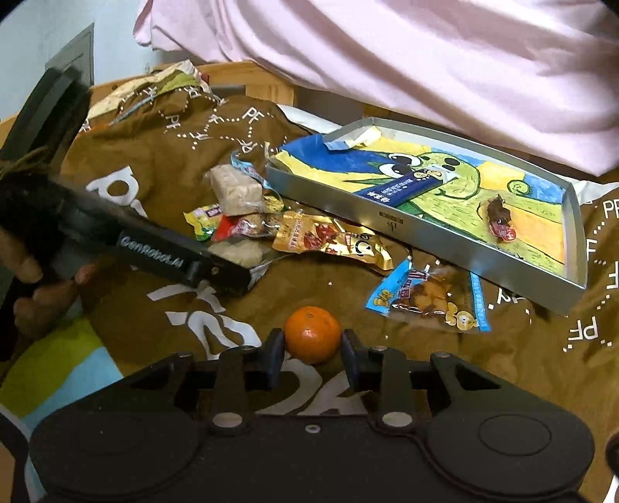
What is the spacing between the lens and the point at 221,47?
1.660 feet

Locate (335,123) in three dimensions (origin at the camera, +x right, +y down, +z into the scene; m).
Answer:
(0.044, -0.277, 0.507)

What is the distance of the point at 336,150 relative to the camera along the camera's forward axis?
1.316ft

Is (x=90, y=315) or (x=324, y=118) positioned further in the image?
(x=324, y=118)

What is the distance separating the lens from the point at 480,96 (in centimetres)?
33.3

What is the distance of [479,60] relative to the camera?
12.60 inches

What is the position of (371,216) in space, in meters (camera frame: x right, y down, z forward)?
(0.055, -0.047, 0.261)

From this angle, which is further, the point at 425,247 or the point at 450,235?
the point at 425,247

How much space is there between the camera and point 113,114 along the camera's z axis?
36.9 cm

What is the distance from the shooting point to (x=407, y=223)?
236 mm

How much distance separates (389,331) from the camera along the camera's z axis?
0.193 m

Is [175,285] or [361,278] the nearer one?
[175,285]

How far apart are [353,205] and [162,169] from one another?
0.818 ft

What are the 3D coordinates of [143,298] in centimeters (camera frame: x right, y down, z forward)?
(-12.7, 2.3, 19.1)

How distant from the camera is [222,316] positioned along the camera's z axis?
198mm

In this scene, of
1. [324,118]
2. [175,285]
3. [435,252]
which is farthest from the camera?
[324,118]

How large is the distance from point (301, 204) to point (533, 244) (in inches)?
10.27

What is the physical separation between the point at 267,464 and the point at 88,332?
15.5 cm

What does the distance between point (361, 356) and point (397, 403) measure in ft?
0.144

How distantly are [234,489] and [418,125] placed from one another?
512 millimetres

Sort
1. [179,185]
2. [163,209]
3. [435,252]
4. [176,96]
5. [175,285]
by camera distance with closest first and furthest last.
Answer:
[175,285], [435,252], [163,209], [179,185], [176,96]

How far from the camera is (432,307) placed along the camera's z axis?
19.4 centimetres
